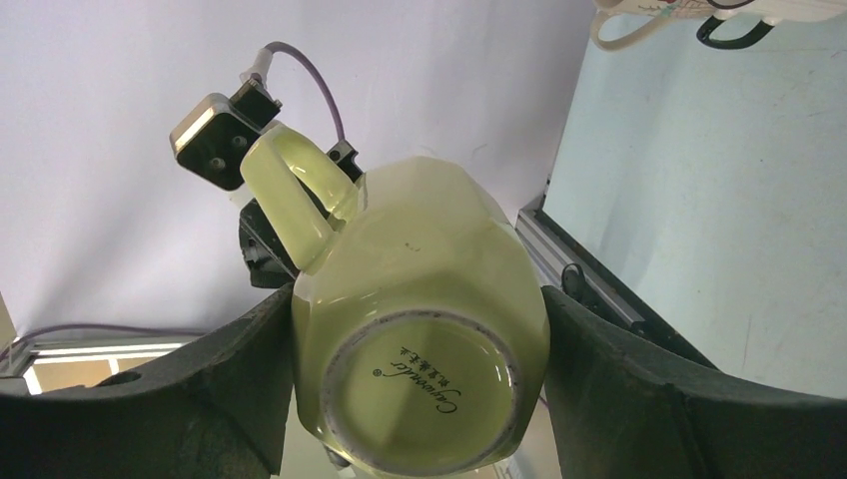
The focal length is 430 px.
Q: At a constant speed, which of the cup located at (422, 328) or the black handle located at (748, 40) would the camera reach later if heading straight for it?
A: The black handle
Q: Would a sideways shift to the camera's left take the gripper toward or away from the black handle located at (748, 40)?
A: Away from
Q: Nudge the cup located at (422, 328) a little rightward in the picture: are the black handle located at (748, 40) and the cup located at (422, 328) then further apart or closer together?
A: Closer together
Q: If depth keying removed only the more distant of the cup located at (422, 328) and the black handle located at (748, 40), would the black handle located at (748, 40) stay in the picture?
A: No
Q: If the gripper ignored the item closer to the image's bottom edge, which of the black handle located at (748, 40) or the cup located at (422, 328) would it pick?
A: The black handle
